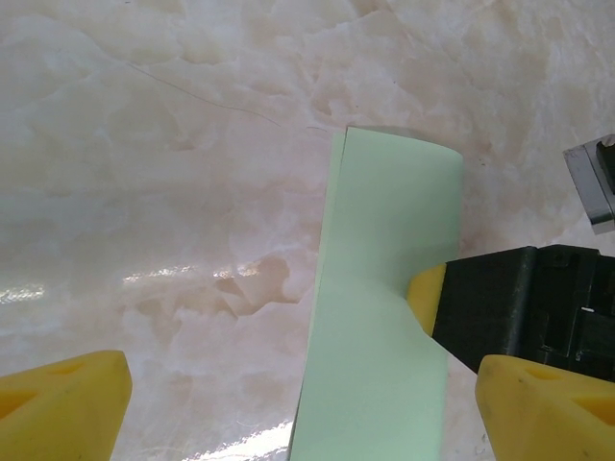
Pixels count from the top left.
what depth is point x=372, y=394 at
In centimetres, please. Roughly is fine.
Estimated at 22 centimetres.
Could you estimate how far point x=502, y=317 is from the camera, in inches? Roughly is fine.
6 inches from the camera.
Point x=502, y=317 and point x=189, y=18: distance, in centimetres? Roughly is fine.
Looks like 20 centimetres.
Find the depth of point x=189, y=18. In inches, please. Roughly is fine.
About 7 inches.
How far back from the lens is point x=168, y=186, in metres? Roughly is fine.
It's roughly 0.17 metres from the lens.
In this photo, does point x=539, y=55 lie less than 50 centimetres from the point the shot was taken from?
yes
